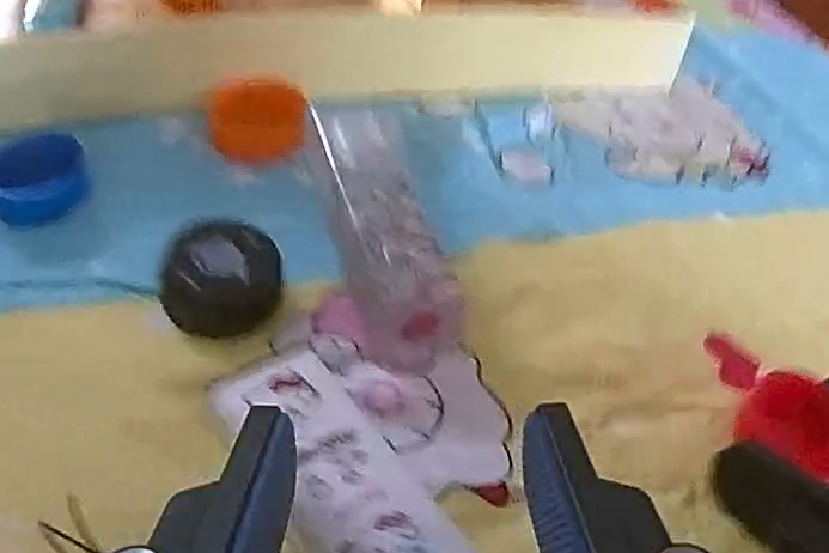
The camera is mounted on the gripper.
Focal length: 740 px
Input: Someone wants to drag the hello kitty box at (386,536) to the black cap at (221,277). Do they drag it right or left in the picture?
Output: left
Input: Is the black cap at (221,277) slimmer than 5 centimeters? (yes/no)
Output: yes
